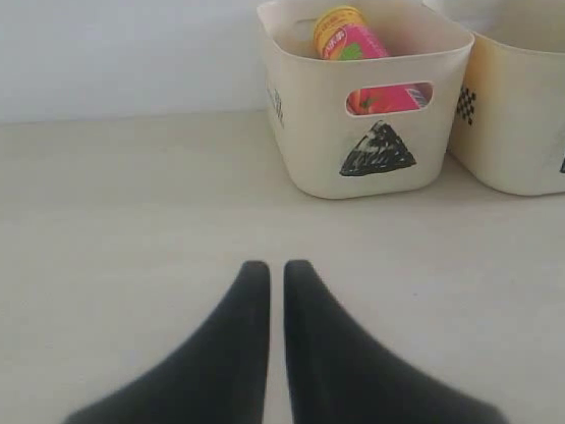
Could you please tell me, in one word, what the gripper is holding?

Nothing

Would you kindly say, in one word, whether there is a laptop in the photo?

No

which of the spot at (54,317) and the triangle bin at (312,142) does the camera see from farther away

The triangle bin at (312,142)

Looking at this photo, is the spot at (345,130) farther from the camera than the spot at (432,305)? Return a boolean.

True

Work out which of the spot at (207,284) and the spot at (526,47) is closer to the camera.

The spot at (207,284)

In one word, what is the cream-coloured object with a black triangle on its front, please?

Bin

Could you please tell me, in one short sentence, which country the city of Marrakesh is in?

Marrakesh is in Morocco.

